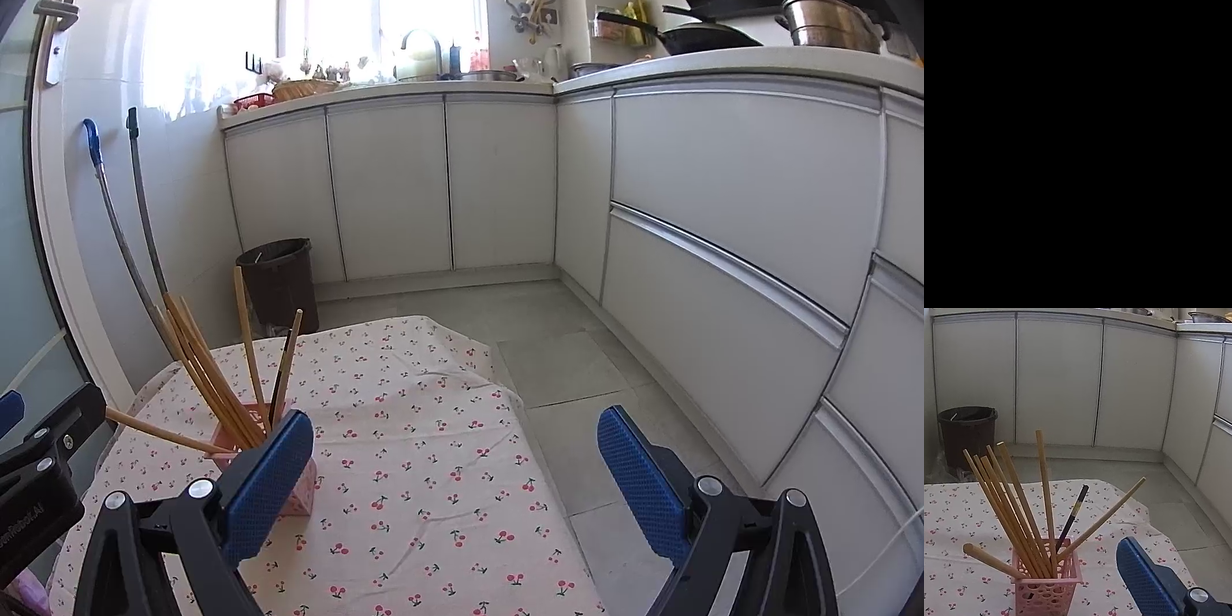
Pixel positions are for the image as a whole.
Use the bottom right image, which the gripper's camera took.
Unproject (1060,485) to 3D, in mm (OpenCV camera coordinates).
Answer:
(-42, 54, 630)

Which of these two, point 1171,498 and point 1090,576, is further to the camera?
point 1171,498

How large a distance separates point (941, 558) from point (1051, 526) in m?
0.21

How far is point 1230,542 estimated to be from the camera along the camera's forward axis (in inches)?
34.13

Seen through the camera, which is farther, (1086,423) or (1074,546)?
(1086,423)

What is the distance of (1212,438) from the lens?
994mm

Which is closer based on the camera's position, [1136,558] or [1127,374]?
[1136,558]

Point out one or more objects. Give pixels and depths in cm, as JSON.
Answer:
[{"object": "dark bin", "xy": [969, 431], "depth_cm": 94.7}, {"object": "pink perforated holder", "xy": [1047, 583], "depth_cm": 26.0}]

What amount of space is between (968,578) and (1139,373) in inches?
46.42

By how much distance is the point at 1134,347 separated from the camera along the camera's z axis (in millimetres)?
1181

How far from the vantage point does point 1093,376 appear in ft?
3.98

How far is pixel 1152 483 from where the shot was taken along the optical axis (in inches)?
50.20

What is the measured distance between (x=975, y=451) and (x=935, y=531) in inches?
24.50

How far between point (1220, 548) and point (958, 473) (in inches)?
42.50

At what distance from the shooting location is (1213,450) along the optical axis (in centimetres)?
98.8

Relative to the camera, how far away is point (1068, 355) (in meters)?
1.15

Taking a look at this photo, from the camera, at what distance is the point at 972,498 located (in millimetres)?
529

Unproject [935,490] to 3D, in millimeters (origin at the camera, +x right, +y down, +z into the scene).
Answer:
(-330, 66, 551)
